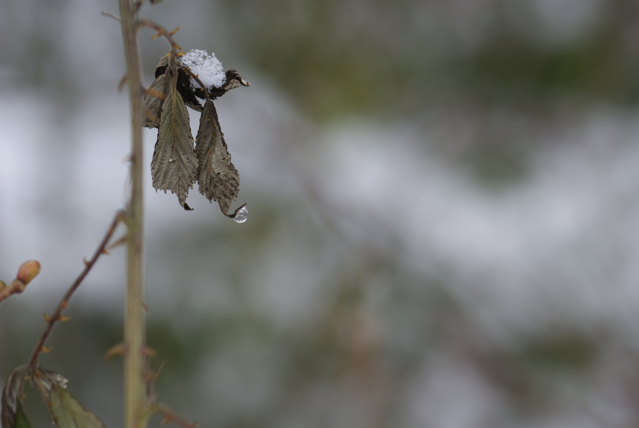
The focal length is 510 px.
### Estimate, in the real 3D scene, the distance from the point at (168,169) to the thin twig at (73,289).
[A] 28 millimetres
[B] 43 millimetres
[C] 18 millimetres
[B] 43 millimetres

### Estimate, in the real 3D scene, the distance from the hanging dead leaf at (174,149) to the clump of snow at (204,68).
[A] 11 millimetres
[B] 18 millimetres
[C] 7 millimetres
[D] 28 millimetres
[D] 28 millimetres

### Estimate, in the real 3D scene, the distance from the point at (134,270) to the point at (185,163).
[A] 20 millimetres
[B] 40 millimetres
[C] 10 millimetres
[B] 40 millimetres

